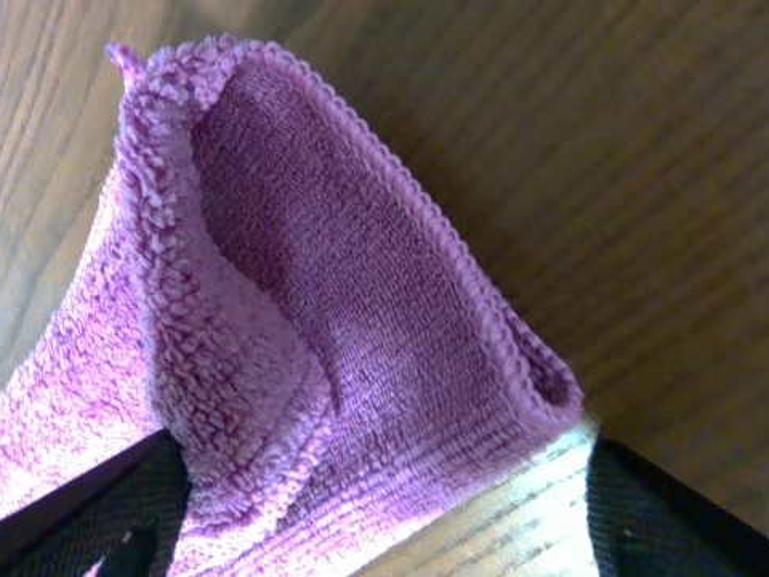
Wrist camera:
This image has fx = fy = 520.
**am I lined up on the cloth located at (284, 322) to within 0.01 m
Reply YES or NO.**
NO

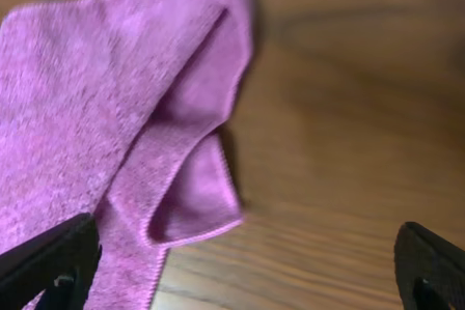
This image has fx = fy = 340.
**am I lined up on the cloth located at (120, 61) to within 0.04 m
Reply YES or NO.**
NO

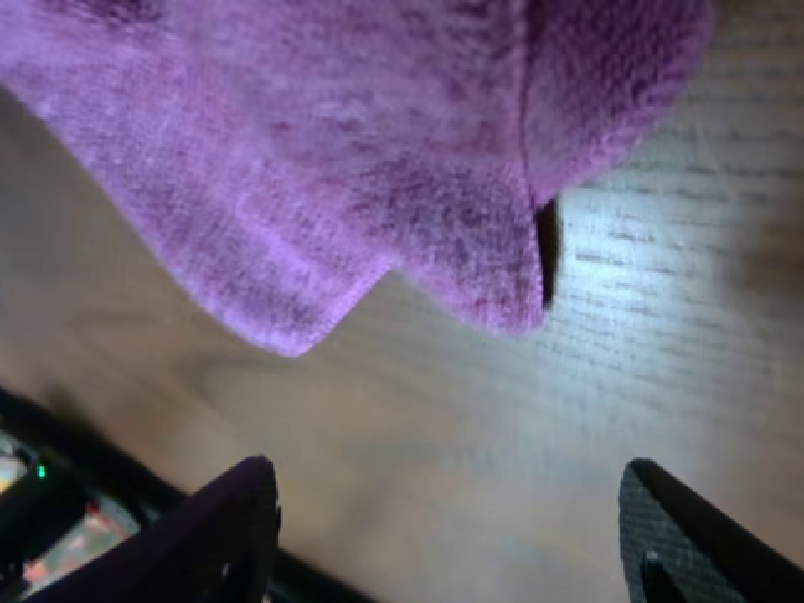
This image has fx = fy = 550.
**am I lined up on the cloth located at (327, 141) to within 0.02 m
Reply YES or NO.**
NO

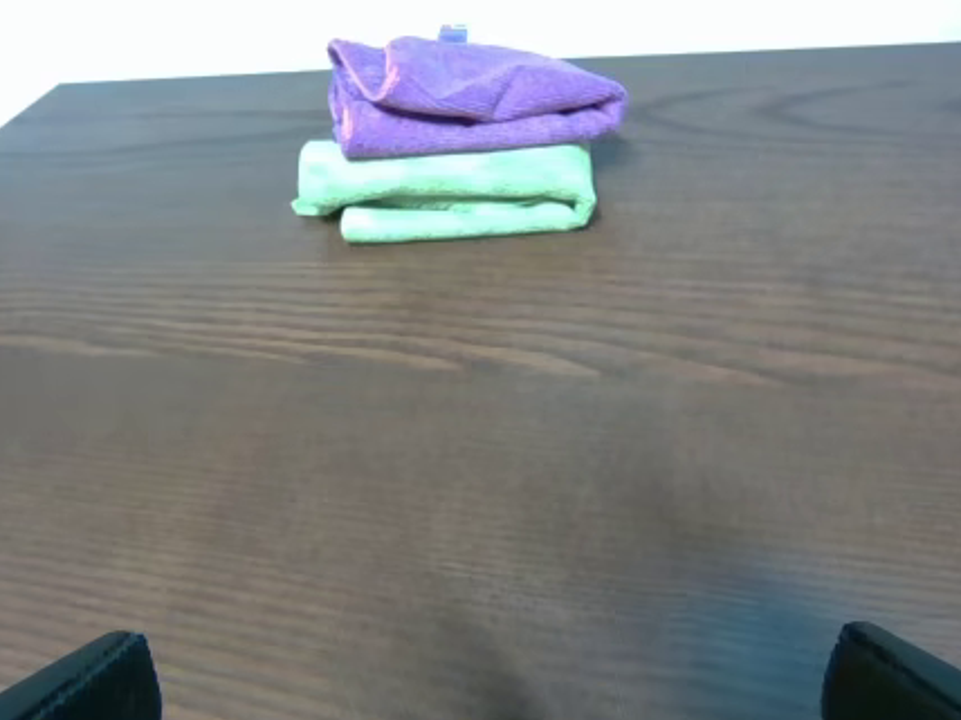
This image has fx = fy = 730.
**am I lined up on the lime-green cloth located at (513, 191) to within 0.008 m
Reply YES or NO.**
NO

